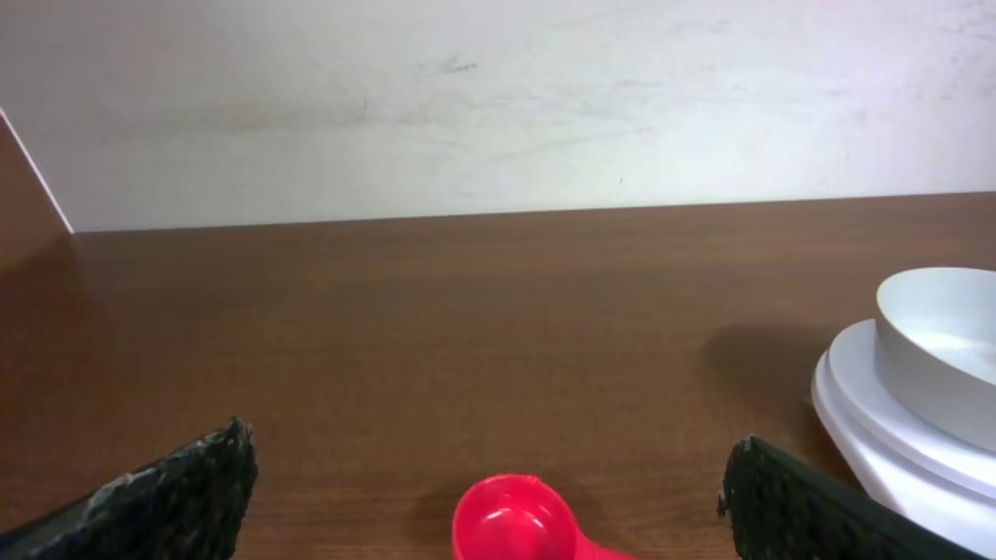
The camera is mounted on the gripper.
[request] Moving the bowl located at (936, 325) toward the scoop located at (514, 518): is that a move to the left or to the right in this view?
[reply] left
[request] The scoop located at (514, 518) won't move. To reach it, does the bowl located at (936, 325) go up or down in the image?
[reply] down
